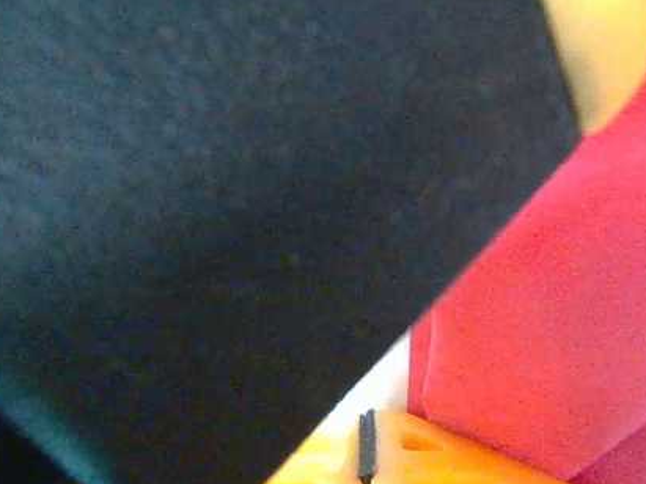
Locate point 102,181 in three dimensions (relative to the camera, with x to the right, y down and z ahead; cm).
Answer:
(-1.1, -0.3, 3.1)

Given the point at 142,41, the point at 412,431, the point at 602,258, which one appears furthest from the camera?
the point at 412,431

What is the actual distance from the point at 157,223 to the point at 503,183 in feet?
0.07

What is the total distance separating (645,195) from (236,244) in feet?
0.14

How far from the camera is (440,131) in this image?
0.04 m

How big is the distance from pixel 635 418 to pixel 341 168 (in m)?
0.05

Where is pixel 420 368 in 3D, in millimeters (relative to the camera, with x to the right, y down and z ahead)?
(13, 17, 85)

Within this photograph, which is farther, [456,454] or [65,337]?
[456,454]

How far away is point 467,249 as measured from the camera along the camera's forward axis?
0.04 metres

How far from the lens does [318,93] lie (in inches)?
1.33

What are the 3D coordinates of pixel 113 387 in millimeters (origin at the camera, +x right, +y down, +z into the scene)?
(-11, 8, 34)

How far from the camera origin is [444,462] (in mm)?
74

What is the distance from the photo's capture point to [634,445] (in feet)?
0.21

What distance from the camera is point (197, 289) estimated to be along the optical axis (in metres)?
0.03

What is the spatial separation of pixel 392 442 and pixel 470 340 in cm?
1.6

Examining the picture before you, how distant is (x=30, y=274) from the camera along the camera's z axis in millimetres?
31

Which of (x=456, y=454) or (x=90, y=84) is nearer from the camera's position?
(x=90, y=84)

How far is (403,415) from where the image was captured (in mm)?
87

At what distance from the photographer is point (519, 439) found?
0.07m

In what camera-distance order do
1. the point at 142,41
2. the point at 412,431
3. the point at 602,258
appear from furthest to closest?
the point at 412,431 → the point at 602,258 → the point at 142,41

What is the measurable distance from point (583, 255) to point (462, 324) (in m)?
0.02

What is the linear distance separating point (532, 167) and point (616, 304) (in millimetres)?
27

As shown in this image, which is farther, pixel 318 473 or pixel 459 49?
pixel 318 473
